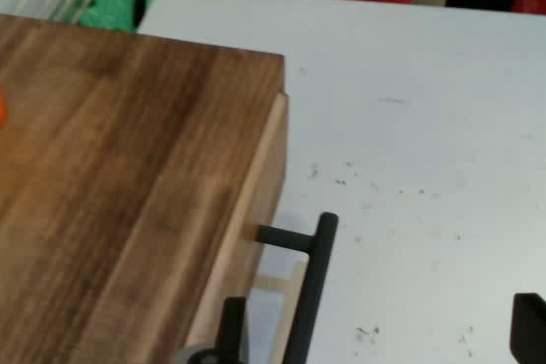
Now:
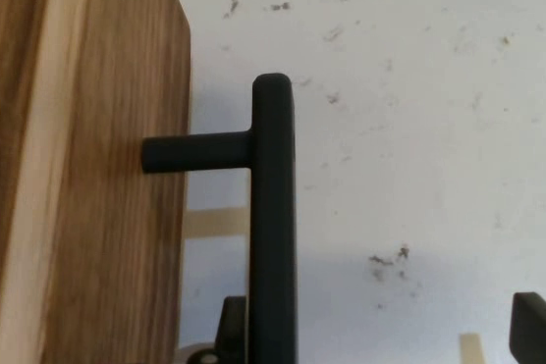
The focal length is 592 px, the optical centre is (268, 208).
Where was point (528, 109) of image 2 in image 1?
[461, 276]
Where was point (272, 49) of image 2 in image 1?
[329, 203]
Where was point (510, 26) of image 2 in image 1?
[462, 230]
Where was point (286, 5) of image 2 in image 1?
[343, 182]
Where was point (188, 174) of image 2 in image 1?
[266, 255]
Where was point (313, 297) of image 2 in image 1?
[320, 340]
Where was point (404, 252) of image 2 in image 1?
[376, 330]
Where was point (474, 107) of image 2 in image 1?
[432, 266]
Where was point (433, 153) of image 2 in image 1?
[404, 283]
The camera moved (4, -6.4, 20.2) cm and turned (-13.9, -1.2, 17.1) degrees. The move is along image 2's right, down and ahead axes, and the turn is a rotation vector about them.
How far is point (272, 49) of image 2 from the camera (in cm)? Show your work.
Match in image 1: (329, 203)
Lens distortion: small
Corrected for the turn = (329, 203) rotated by (13.9, 1.2, -17.1) degrees = (318, 38)
Shift in x = 318 − 272 = 46 px
Pixels from centre = 318 − 268 = 50 px
Depth = (focal length × move right − pixels from centre × move ahead) / shift = (592 × 4 − 50 × 20.2) / 46 = (2368 − 1010) / 46 = 1358 / 46 = 29.5 cm
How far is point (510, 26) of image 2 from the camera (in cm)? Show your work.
Match in image 1: (462, 230)
Lens distortion: small
Corrected for the turn = (462, 230) rotated by (13.9, 1.2, -17.1) degrees = (458, 23)
Shift in x = 458 − 510 = -52 px
Pixels from centre = 458 − 268 = 190 px
Depth = (focal length × move right − pixels from centre × move ahead) / shift = (592 × 4 − 190 × 20.2) / (-52) = (2368 − 3838) / (-52) = -1470 / (-52) = 28.3 cm
